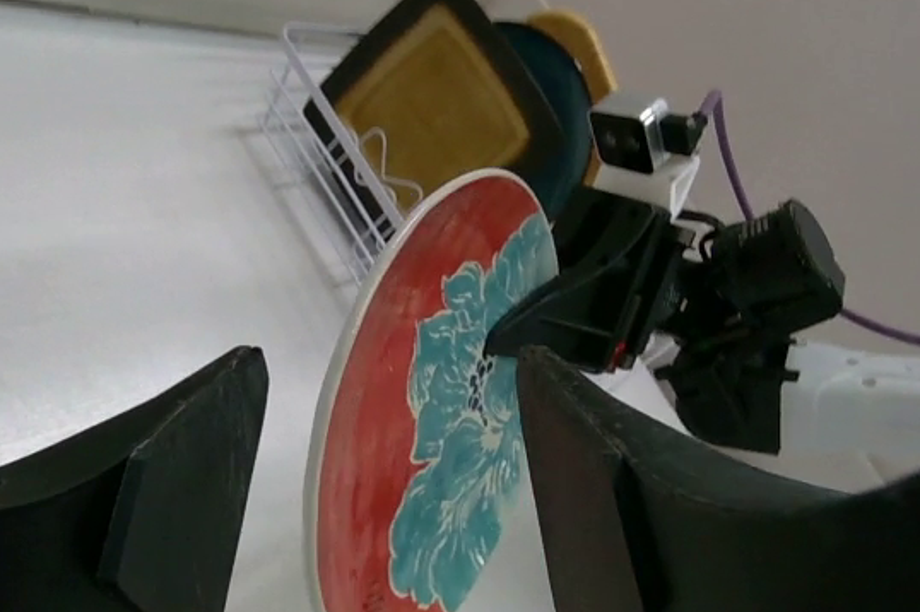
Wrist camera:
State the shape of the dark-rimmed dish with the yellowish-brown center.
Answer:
Square with rounded corners
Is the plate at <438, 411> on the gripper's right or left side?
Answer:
Right.
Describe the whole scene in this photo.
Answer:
A red plate with a teal floral design is held up on edge above a pale surface, with a black robot gripper touching it and another gripper's dark fingers in the foreground. Behind it, a white wire rack holds more dishes, including a dark square one with a yellowish-brown center. A small camera and a purple cable are attached to the robot arm on the right.
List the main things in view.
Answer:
In view are a decorated plate, a wire rack holding dishes, robot grippers, a small camera and a purple cable.
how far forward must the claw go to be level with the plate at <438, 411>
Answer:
Roughly 64 millimeters.
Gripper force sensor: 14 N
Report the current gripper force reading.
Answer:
The gripper force sensor reads 14 N.
